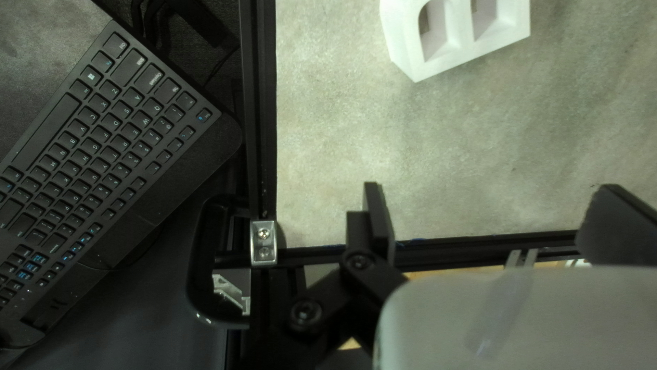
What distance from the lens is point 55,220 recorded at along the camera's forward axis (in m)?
0.43

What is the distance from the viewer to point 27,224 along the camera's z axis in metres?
0.43

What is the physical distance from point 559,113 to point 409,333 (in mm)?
265

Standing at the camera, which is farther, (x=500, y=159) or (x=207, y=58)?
(x=207, y=58)

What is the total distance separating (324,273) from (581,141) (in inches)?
8.91

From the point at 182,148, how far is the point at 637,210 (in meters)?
0.39

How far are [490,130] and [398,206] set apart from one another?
0.09m

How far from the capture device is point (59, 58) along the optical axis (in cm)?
35.3

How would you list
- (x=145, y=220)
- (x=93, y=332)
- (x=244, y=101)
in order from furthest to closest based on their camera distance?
1. (x=93, y=332)
2. (x=145, y=220)
3. (x=244, y=101)

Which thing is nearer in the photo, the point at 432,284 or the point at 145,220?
the point at 432,284

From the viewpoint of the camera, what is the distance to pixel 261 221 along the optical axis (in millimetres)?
280

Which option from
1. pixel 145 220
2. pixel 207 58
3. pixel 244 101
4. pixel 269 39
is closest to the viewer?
pixel 269 39

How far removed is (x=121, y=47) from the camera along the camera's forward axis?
34.3 centimetres

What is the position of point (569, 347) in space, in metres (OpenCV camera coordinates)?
(0.042, 0.028, 0.064)

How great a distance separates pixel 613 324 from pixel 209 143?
40.1cm

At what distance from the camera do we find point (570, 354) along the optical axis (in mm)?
63

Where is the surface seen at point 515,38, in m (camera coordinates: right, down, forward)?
(0.096, -0.076, 0.189)

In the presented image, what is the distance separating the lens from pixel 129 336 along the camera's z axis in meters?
0.68

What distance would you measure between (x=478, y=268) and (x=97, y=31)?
1.357 feet

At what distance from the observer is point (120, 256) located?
496 millimetres

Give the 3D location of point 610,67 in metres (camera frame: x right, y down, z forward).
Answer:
(0.195, -0.083, 0.254)

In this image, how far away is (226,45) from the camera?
1.02 m

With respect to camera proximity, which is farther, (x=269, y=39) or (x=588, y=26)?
(x=588, y=26)
